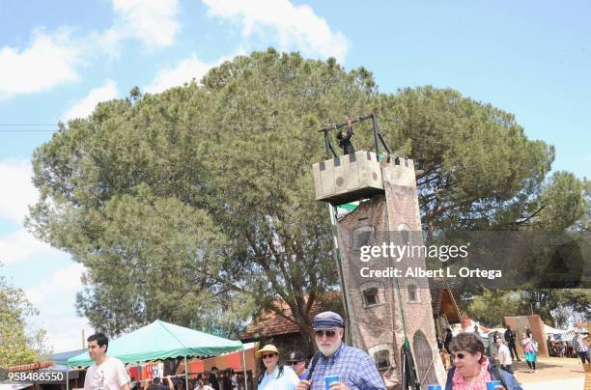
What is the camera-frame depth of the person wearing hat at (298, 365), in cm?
615.2
